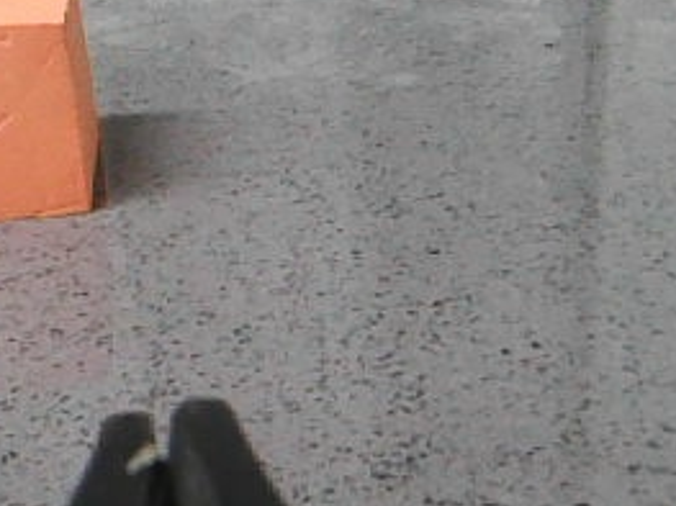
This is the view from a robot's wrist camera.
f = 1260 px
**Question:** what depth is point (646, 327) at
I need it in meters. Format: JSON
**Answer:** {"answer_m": 0.311}

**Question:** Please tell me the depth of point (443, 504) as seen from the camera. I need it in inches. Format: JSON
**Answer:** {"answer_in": 10.1}

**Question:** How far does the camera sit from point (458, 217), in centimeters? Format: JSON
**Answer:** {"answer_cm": 36.3}

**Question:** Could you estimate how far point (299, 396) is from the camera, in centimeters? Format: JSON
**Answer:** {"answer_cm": 28.8}

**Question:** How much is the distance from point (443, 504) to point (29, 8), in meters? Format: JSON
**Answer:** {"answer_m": 0.188}

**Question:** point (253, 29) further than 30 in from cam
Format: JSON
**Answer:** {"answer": false}

